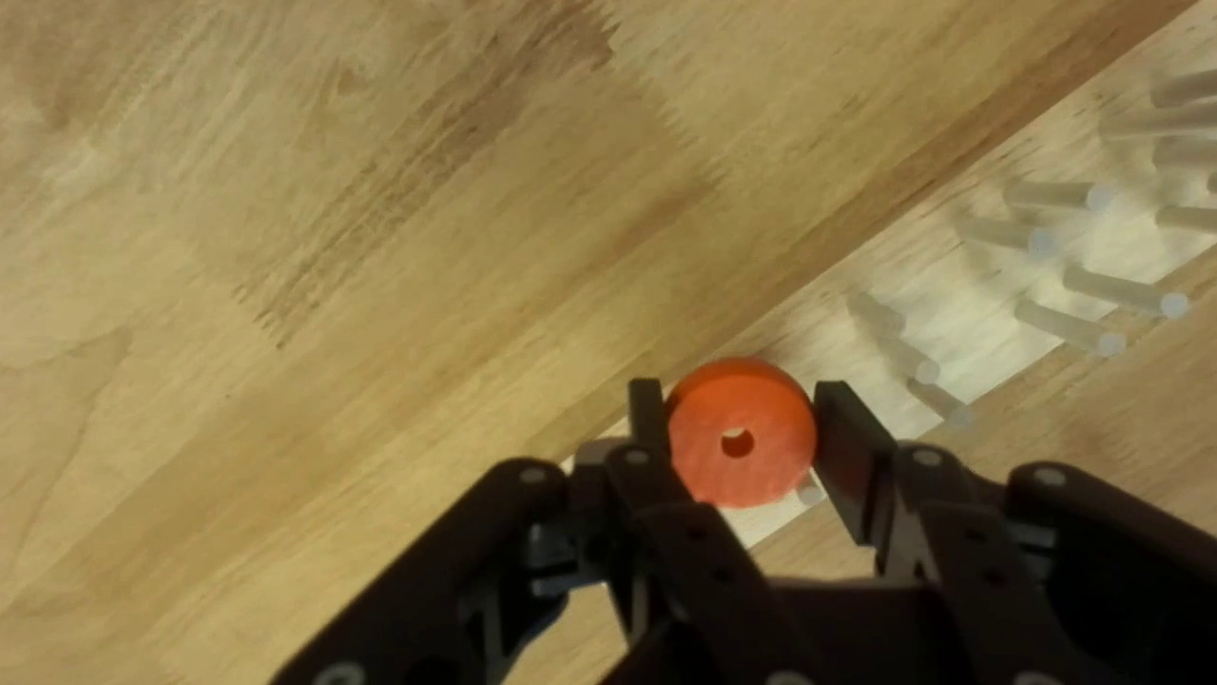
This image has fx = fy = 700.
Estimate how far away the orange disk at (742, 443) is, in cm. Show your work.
Real size: about 3.5 cm
Endpoints: (739, 357), (745, 508)
Size in the image = sqrt((745 - 739)^2 + (508 - 357)^2) = 151 px
Distance from the camera = focal length * real size / size in the image = 700 * 3.5 / 151 = 16.2 cm
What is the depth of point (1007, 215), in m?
0.179
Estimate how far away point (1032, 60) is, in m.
0.181
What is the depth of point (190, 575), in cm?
23.0
